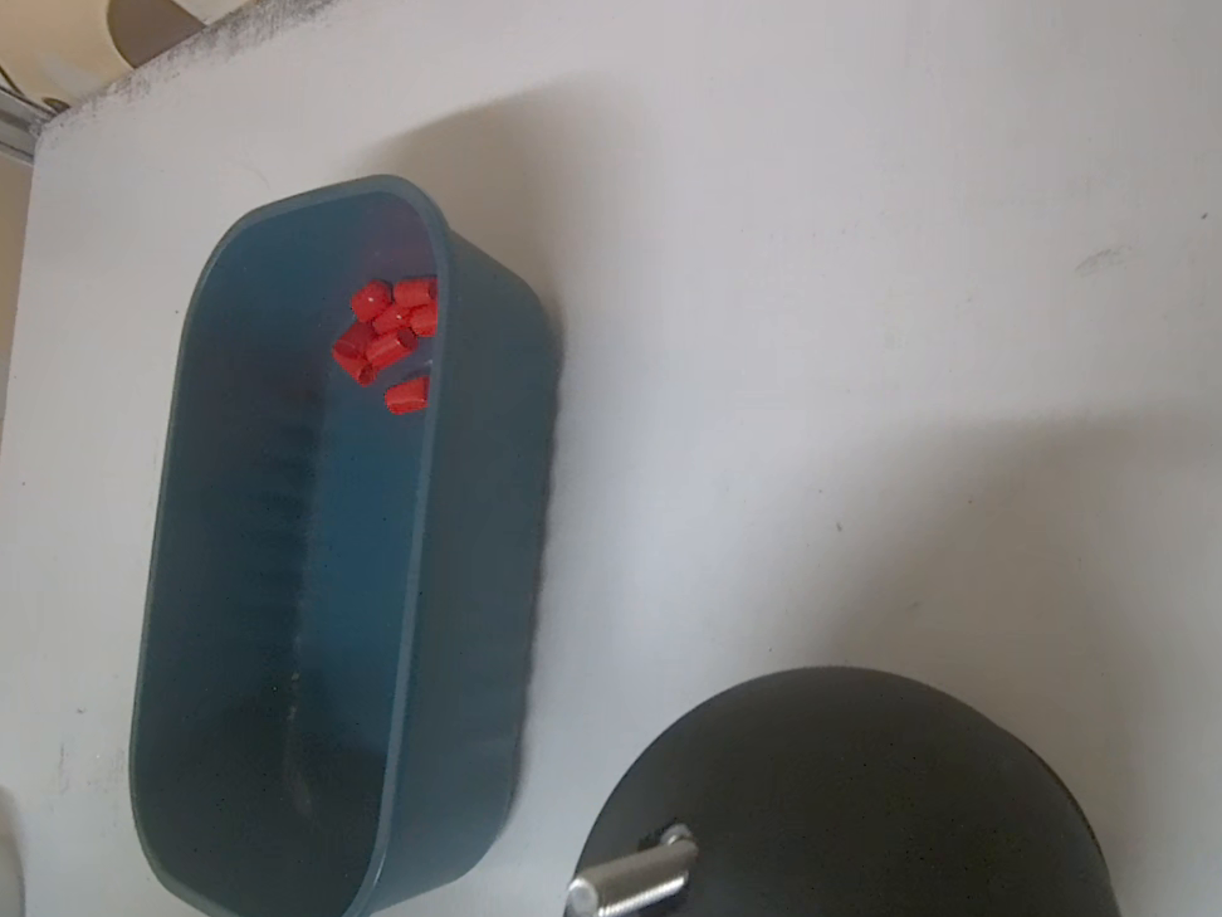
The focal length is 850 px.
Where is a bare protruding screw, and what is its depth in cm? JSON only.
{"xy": [616, 887], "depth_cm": 13.8}
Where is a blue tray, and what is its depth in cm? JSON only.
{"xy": [340, 620], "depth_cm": 38.8}
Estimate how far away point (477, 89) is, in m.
0.38
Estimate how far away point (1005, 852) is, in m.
0.15
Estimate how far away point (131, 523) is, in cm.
50.4
